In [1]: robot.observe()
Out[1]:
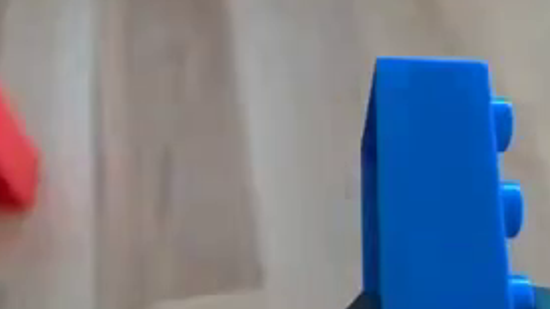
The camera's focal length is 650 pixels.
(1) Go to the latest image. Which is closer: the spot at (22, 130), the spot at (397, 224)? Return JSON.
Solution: {"result": "spot at (397, 224)"}
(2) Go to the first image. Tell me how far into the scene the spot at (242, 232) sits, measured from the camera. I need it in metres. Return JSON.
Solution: {"result_m": 0.188}
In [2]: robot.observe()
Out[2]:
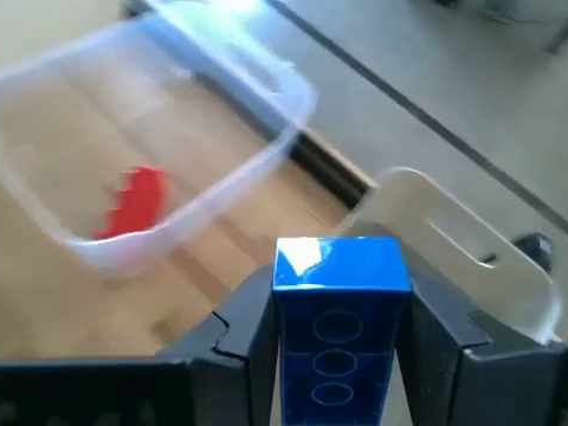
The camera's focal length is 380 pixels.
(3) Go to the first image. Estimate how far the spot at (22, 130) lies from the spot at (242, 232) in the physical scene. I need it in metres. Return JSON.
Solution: {"result_m": 0.073}
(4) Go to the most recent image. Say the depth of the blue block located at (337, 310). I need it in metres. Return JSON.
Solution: {"result_m": 0.087}
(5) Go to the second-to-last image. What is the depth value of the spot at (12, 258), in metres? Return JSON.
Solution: {"result_m": 0.185}
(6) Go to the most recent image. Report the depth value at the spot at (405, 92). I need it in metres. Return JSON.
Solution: {"result_m": 1.815}
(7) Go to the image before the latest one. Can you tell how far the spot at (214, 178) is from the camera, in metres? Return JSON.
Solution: {"result_m": 0.198}
